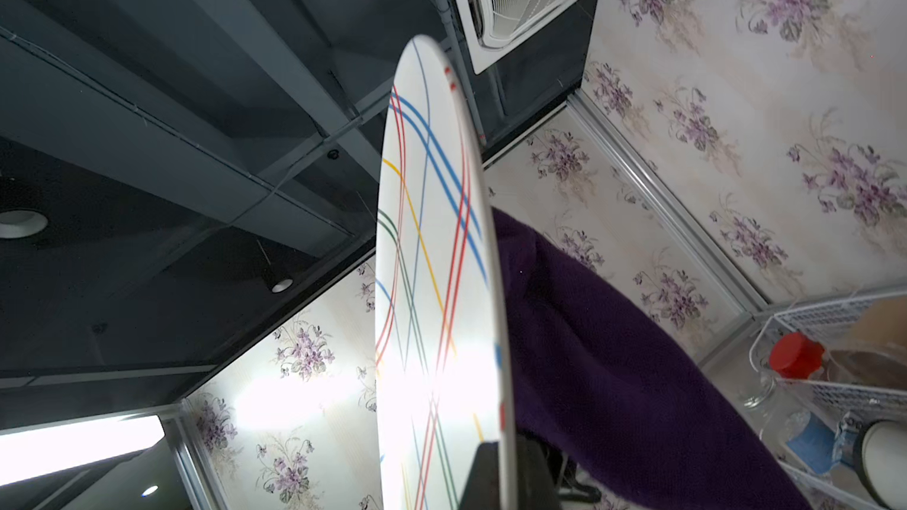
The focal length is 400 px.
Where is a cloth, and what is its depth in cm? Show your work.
Position in the image: (614, 394)
Opposite edges: (621, 496), (708, 381)
Span in pixels = √((708 - 621)² + (496 - 381)²) = 144 px
Actual span ≈ 5.9 cm
Distance = focal length × actual span / span in pixels = 400 × 5.9 / 144 = 16.4 cm
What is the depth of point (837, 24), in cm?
38.2
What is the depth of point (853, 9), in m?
0.365
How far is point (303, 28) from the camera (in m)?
2.331
